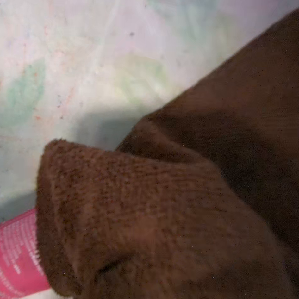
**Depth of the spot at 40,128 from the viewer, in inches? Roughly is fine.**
4 in

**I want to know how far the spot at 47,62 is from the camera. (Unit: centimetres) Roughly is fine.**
10 cm

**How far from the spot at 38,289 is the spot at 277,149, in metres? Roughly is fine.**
0.11 m

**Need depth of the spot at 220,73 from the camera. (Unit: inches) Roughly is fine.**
4 in

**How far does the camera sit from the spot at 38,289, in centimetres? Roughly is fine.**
9 cm

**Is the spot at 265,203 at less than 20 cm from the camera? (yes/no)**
yes

